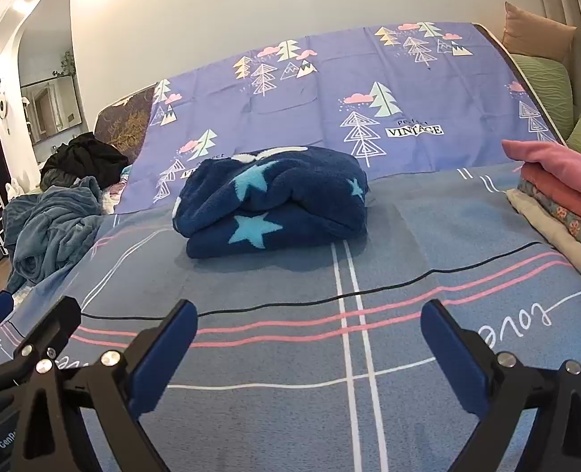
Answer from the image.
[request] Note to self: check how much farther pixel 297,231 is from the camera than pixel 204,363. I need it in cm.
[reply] about 11.0cm
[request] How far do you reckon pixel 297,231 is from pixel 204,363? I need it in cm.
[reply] about 15.9cm
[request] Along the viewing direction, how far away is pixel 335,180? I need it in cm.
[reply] about 28.1cm
